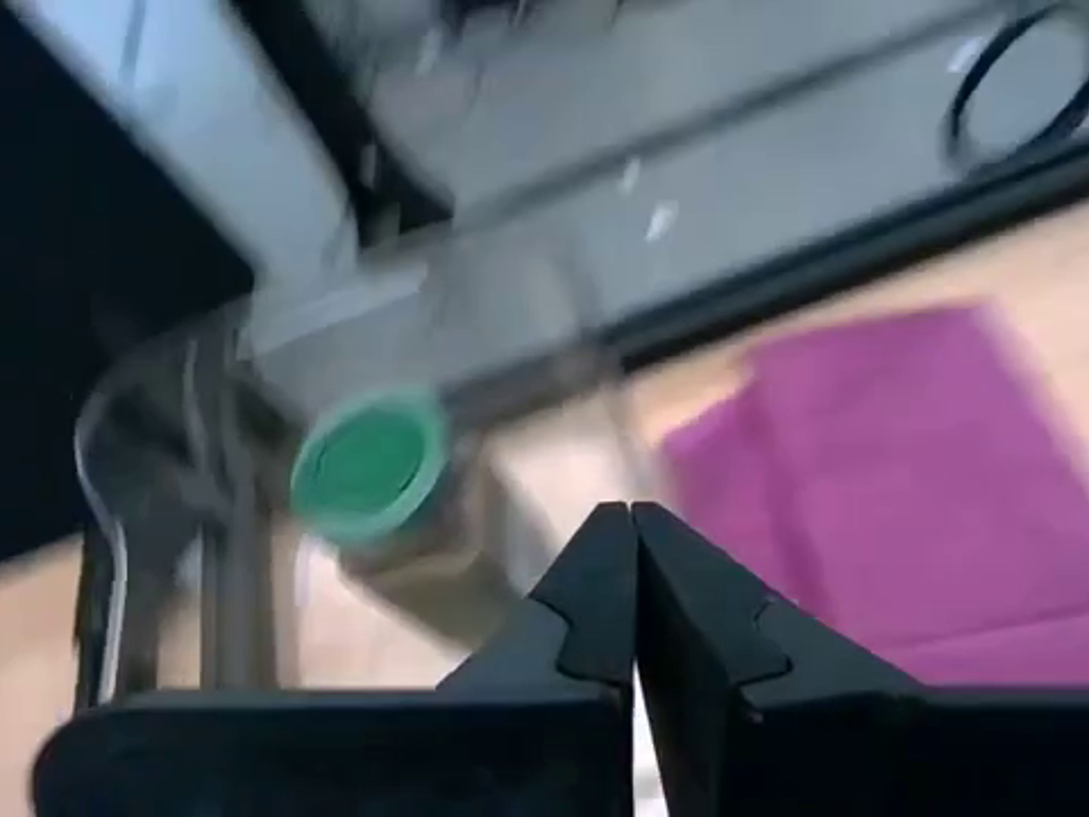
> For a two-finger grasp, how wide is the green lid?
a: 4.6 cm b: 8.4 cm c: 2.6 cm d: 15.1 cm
a
